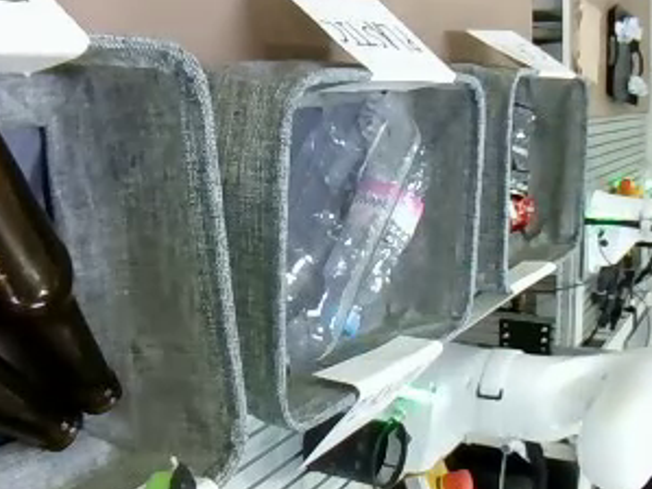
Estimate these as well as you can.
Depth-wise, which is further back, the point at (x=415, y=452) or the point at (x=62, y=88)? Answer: point at (x=415, y=452)
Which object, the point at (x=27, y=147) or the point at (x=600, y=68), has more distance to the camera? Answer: point at (x=600, y=68)
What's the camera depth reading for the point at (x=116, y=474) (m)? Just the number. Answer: 0.412
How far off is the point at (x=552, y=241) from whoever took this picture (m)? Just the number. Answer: 0.986
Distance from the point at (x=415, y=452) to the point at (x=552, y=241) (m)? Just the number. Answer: 0.328
